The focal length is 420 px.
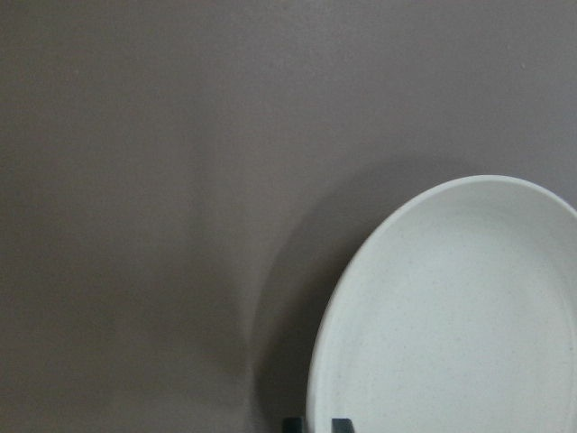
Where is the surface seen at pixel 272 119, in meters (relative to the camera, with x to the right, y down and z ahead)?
(-0.008, -0.046, 0.194)

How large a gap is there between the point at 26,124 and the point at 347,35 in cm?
15.0

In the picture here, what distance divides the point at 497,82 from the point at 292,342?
0.629 ft

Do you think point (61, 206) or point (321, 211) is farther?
point (321, 211)

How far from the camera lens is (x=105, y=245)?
0.17 m

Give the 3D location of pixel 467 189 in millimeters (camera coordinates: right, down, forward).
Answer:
(82, -13, 192)

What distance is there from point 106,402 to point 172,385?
0.03 metres

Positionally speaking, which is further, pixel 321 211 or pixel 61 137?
pixel 321 211

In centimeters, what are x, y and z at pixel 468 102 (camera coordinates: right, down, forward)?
(10.2, -6.6, 23.9)

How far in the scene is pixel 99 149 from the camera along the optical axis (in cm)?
16.6

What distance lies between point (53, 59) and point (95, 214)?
62 millimetres

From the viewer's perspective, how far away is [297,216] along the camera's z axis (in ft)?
0.65

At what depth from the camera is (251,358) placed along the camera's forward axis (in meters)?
0.18

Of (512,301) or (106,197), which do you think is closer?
(106,197)

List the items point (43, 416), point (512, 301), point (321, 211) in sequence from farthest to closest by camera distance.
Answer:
point (512, 301) → point (321, 211) → point (43, 416)

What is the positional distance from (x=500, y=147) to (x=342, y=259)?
4.89 inches

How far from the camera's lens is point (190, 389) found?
17.5cm

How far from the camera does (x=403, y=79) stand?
22.2 centimetres

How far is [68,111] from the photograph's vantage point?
16.3cm

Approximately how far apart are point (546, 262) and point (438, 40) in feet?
0.45

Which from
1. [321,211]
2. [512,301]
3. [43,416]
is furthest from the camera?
[512,301]

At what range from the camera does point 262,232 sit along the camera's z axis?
0.19m

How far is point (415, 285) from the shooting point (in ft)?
0.67
